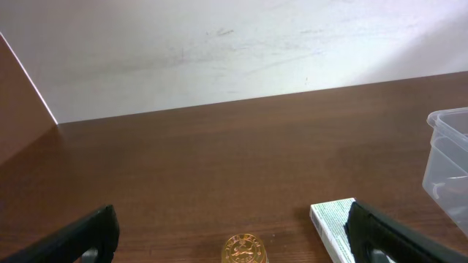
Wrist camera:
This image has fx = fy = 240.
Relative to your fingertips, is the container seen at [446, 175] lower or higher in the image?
Higher.
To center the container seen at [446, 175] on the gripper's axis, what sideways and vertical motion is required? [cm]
Right by 22.9cm and down by 8.2cm.
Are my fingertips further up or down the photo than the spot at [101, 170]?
Down.
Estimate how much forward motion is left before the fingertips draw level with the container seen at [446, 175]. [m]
0.137m.
